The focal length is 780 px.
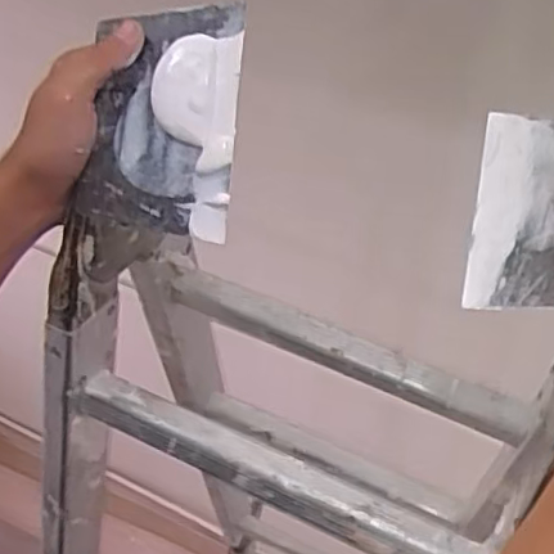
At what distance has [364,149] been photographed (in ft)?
4.70

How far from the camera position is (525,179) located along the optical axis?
463 millimetres

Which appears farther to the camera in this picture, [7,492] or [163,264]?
[7,492]

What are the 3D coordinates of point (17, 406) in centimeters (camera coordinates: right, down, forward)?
(-90.7, 45.4, 270.0)

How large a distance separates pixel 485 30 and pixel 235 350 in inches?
38.72

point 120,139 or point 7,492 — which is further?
point 7,492

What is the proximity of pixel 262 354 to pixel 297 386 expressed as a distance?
11.9 centimetres

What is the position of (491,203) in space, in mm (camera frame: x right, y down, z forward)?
(127, -43, 463)

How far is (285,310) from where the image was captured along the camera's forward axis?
0.62 meters

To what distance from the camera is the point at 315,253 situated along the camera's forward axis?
5.322 feet

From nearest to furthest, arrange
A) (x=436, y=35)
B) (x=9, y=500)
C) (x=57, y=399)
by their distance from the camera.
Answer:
(x=57, y=399) → (x=436, y=35) → (x=9, y=500)

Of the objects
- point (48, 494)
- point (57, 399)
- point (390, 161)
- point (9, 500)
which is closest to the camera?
point (57, 399)

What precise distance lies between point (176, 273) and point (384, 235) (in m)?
0.98

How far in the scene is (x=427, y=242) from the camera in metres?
1.54

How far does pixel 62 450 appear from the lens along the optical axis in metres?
0.58

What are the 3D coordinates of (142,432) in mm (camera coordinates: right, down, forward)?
(-96, 110, 549)

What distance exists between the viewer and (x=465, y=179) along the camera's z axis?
4.664ft

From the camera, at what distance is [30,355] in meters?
2.69

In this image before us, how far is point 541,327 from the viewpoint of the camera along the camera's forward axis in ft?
5.05

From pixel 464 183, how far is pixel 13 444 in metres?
1.94

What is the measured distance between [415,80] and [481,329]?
558 millimetres

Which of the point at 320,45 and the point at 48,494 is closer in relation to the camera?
the point at 48,494

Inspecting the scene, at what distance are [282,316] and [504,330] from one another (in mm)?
1070
